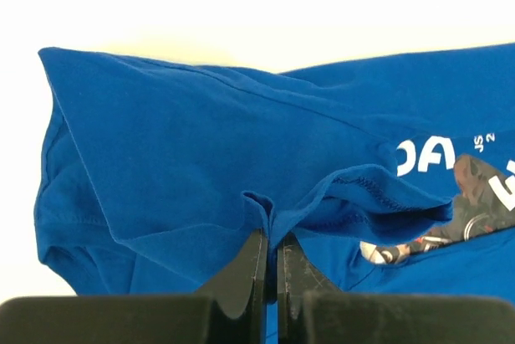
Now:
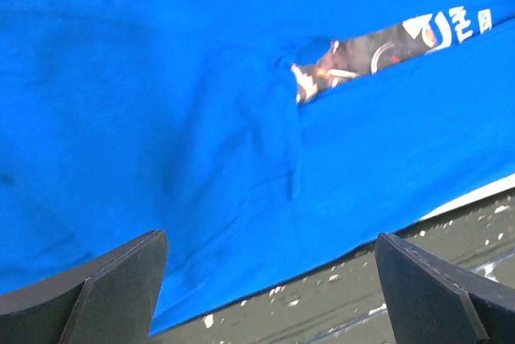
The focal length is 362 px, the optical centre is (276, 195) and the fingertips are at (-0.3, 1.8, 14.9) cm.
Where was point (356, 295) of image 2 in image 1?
out of view
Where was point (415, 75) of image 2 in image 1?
[507, 245]
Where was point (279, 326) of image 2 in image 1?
out of view
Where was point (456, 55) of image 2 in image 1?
out of view
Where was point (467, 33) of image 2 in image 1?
out of view
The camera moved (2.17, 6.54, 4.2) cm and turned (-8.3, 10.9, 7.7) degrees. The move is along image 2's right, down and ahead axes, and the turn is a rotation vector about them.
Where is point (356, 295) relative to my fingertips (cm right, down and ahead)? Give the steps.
Match in image 1: out of view, so can't triangulate
Estimated depth ≈ 31.1 cm
Right of the camera = (x − centre x) × depth / focal length = (356 − 276) × 31.1 / 362 = 6.9 cm
Down from the camera = (y − centre y) × depth / focal length = (295 − 195) × 31.1 / 362 = 8.6 cm
Offset = (right, down, depth) − fingertips = (6.9, 8.6, 31.1) − (-0.3, 1.8, 14.9) = (7.2, 6.8, 16.2) cm
Would closing now pinch that exact spot? no
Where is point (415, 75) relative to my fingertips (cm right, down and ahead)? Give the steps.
Match in image 1: (507, 245)
Lens distortion: small
With the camera's turn undone = (507, 245) rotated by (8.3, -10.9, -7.7) degrees = (420, 166)
Disparity in y = 166 − 75 = 91 px
Pixels from centre = 166 − 195 = -29 px
Depth = (focal length × move down − pixels from centre × move ahead) / disparity = (362 × 6.54 − (-29) × 4.2) / 91 = (2367.48 − (-121.8)) / 91 = 2489.28 / 91 = 27.4 cm
Right of the camera = (x − centre x) × depth / focal length = (415 − 276) × 27.4 / 362 = 10.5 cm
Down from the camera = (y − centre y) × depth / focal length = (75 − 195) × 27.4 / 362 = -9.1 cm
Offset = (right, down, depth) − fingertips = (10.5, -9.1, 27.4) − (-0.3, 1.8, 14.9) = (10.8, -10.9, 12.5) cm
Would closing now pinch that exact spot? no
